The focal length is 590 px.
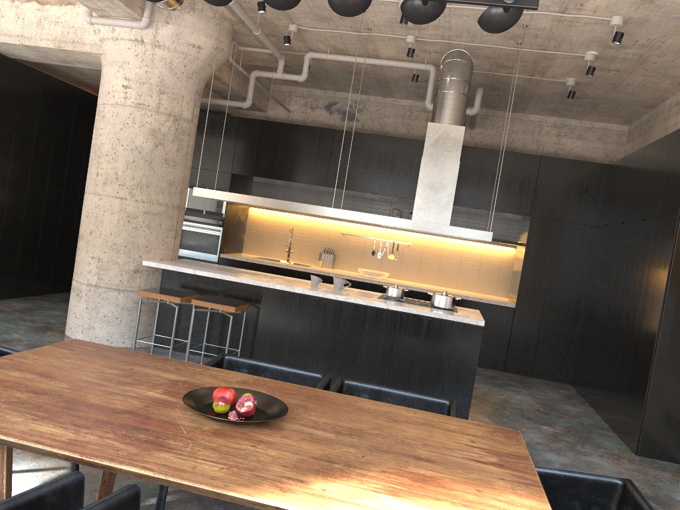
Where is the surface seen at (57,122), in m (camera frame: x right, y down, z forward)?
(-3.91, -1.83, 8.15)

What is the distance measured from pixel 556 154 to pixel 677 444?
4.95m

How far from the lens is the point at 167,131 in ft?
20.4

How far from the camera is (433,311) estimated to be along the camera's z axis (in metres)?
5.69

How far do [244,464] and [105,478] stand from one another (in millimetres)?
1298

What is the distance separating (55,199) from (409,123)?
5.40 meters

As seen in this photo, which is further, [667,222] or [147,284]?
[147,284]

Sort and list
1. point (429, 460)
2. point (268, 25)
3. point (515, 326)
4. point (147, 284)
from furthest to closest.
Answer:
point (515, 326)
point (268, 25)
point (147, 284)
point (429, 460)

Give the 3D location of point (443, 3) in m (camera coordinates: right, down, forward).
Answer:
(0.42, -1.02, 2.40)

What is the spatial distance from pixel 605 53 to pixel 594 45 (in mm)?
252

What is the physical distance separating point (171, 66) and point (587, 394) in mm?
6078

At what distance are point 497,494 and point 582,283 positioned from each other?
653 centimetres

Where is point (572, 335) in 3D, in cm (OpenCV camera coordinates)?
(315, 108, 798)

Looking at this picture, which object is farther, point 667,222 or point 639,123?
point 639,123

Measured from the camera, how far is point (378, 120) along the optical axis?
945 cm

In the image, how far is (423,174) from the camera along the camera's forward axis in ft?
19.3

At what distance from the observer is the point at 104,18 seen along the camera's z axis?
577 cm

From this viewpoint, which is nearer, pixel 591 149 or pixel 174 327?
pixel 174 327

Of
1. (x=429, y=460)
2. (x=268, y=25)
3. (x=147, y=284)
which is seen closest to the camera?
(x=429, y=460)

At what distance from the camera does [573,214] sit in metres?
7.96

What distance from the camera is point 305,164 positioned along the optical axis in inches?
339

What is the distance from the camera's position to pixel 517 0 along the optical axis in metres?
2.18

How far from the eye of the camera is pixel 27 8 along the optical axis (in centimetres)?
632
